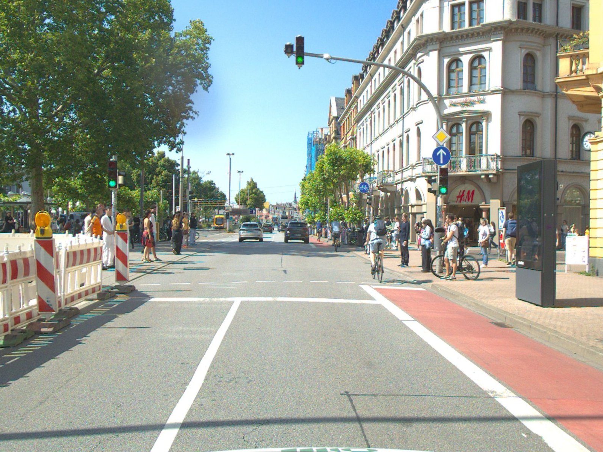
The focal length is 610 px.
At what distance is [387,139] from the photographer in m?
52.2

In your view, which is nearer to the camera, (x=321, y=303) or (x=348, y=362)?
(x=348, y=362)

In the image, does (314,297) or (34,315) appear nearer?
(34,315)

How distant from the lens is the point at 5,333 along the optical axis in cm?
753

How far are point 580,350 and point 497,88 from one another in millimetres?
31631

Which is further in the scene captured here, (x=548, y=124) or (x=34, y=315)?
(x=548, y=124)

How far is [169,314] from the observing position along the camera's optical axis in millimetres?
9815

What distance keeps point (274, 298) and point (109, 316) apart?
323cm

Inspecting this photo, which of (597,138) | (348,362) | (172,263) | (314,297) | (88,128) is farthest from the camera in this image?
(88,128)

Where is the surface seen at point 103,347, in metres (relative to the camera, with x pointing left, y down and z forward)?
(2.40, 1.40, 7.38)

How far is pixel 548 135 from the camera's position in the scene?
38.1 meters

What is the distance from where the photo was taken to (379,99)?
56.0m

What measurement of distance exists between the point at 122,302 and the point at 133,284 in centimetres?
195

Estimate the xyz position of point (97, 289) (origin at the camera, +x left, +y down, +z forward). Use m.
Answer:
(3.93, 1.17, 11.68)

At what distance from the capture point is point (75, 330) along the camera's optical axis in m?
8.56

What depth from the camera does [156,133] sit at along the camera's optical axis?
106ft

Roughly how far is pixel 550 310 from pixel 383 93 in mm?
45657

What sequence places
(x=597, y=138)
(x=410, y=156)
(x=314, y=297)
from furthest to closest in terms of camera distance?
(x=410, y=156) → (x=597, y=138) → (x=314, y=297)

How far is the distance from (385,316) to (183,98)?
26120mm

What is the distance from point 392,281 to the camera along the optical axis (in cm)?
1608

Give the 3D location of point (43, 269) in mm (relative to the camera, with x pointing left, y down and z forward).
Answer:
(3672, 598, 8656)

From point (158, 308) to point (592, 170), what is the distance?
13.7 meters

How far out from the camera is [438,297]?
13.0m
